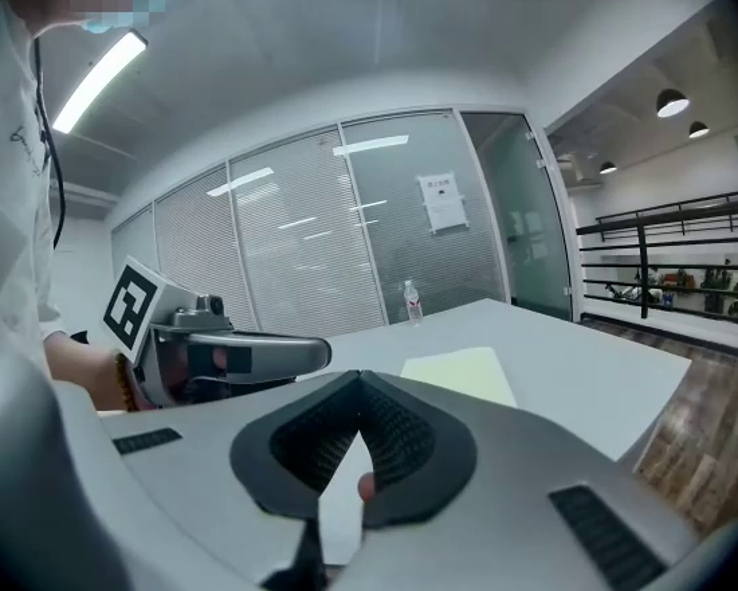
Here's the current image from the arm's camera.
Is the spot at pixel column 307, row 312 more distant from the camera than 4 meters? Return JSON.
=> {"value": false}
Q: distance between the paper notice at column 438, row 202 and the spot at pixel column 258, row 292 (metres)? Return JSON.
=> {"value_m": 1.65}
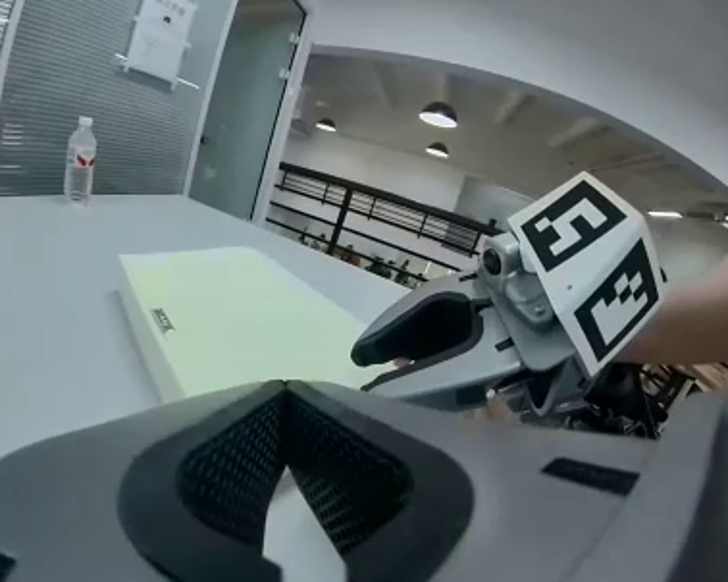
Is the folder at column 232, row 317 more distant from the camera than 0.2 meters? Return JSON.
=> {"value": true}
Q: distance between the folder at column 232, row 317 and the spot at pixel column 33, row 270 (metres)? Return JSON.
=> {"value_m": 0.31}
